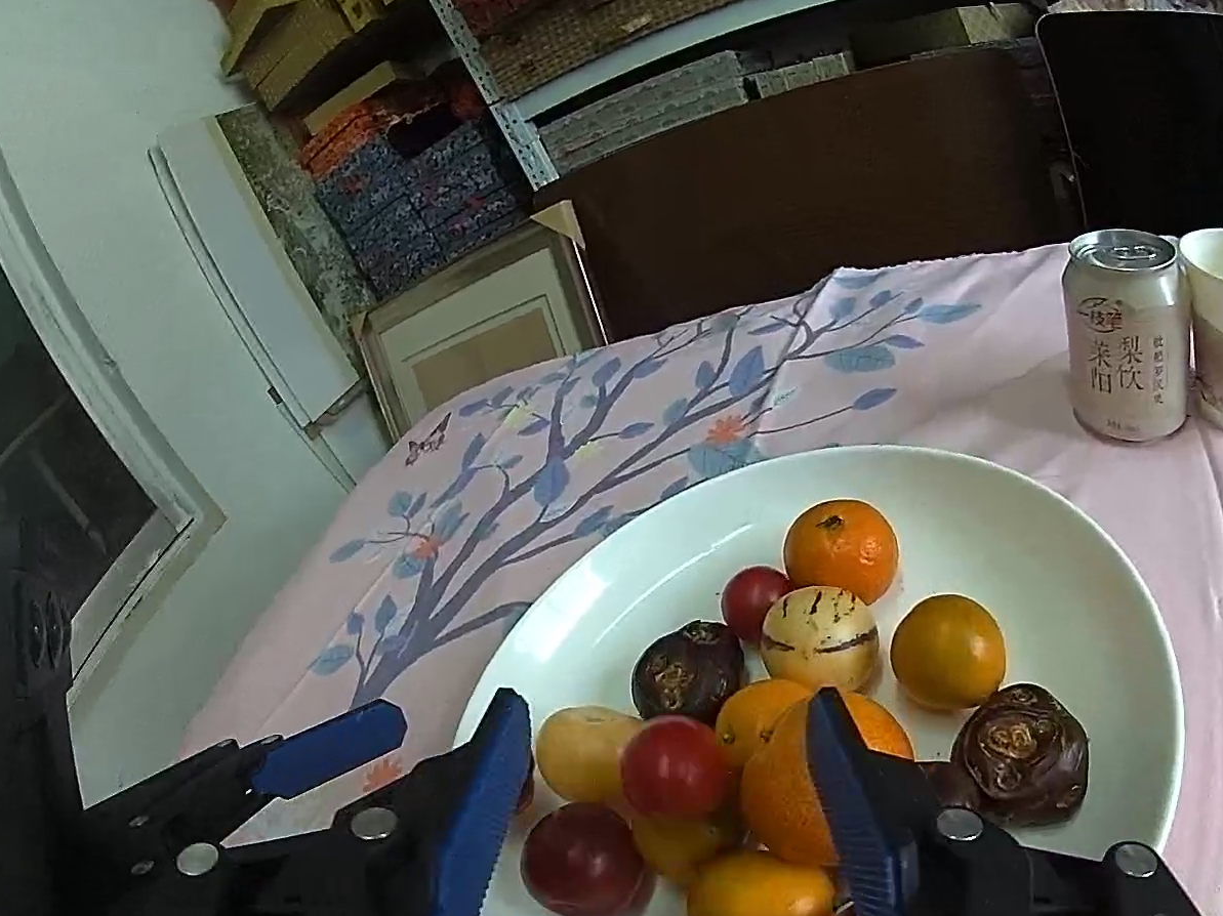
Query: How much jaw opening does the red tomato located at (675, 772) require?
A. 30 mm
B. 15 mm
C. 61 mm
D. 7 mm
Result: A. 30 mm
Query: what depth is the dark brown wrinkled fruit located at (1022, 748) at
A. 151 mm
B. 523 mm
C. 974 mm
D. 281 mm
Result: A. 151 mm
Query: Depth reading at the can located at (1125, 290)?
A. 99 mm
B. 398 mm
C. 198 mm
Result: C. 198 mm
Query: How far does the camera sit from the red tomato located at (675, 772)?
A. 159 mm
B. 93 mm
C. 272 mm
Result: A. 159 mm
